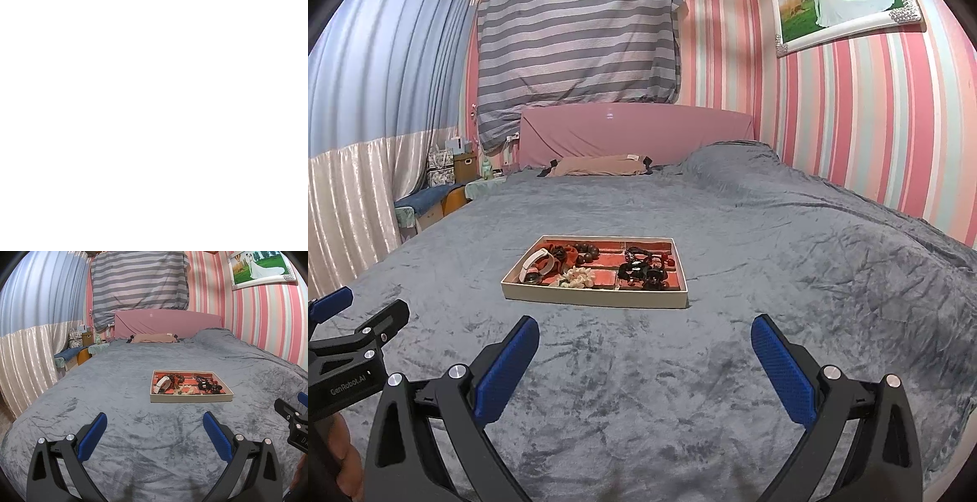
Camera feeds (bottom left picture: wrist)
How much distance separates the camera from the tan pillow located at (154, 338) (m)?
1.80 m
How far off is the pink headboard located at (167, 323) from whoever took this picture (m)?
1.90 m
What's the distance to the grey bedspread located at (123, 386) from the camera position (m)?
0.53 m
What distance separates the shallow cream jewelry tray located at (191, 399) from the camera (m)?
0.41 m
The spot at (102, 315) vs the spot at (140, 283), which is nearer the lens?
the spot at (140, 283)
Given 0.55 m, is the spot at (102, 366) nearer the camera than that?
nope
Find the distance between the spot at (93, 289) and the camera. (Unit: m)
1.58 m
